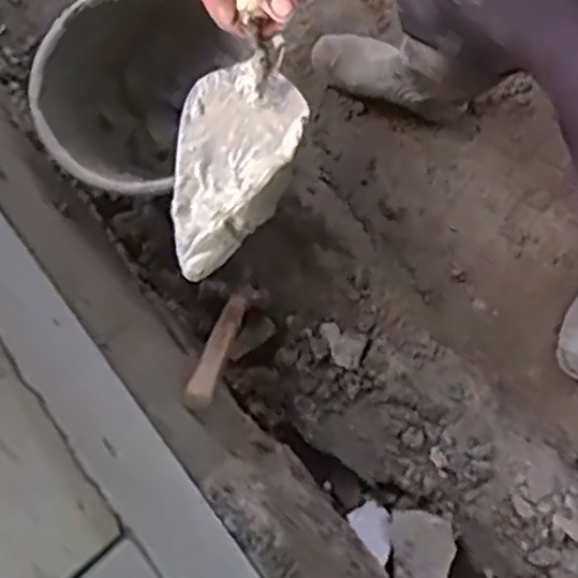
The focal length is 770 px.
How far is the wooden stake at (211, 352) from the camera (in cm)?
98.5
